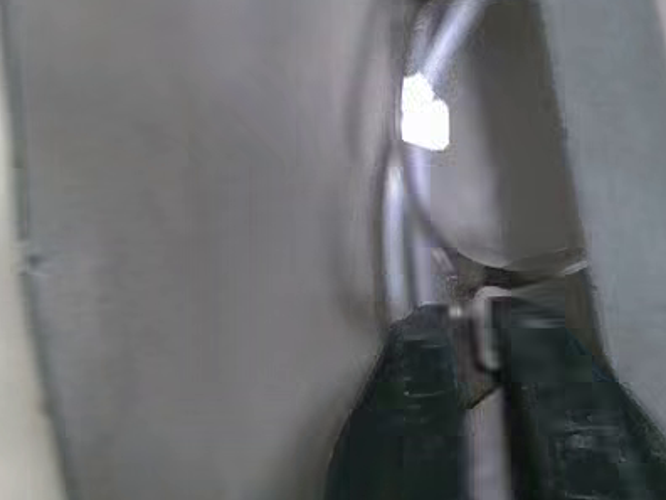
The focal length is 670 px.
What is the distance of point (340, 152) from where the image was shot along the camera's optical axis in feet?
0.426

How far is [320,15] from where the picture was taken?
13.4 centimetres

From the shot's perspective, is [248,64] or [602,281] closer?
[602,281]

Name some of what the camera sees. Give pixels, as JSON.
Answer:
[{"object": "glasses", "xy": [454, 164]}]

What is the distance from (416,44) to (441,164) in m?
0.023

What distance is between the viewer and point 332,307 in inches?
4.95

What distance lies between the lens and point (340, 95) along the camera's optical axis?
13.1cm

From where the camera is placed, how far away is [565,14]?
10.2cm

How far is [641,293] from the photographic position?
92mm

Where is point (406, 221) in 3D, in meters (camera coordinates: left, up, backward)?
(-0.014, 0.005, -0.121)

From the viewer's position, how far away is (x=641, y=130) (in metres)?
0.098

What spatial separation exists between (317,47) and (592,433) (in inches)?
3.73

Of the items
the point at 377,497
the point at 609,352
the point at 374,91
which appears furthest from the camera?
the point at 374,91

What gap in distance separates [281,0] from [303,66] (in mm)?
15

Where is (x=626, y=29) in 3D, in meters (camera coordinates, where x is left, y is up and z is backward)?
(-0.047, 0.036, -0.102)

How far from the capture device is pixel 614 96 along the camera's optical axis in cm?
9.9

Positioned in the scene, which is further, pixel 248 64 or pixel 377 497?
pixel 248 64
